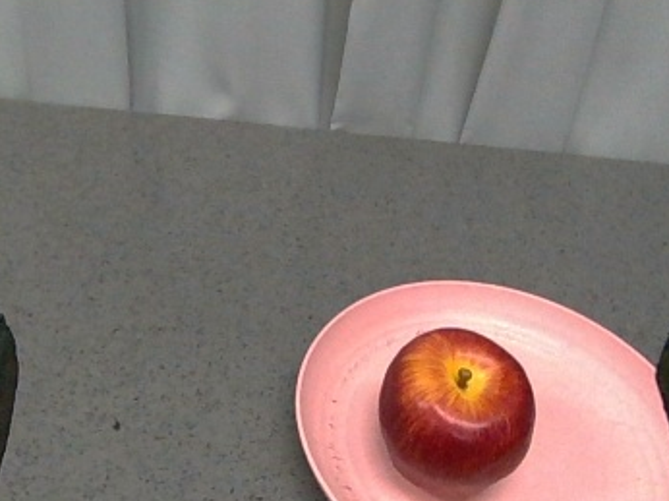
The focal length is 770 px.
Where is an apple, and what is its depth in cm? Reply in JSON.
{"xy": [457, 405], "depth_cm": 37.9}
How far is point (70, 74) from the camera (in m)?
0.76
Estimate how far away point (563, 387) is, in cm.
47.9
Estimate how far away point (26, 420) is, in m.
0.44
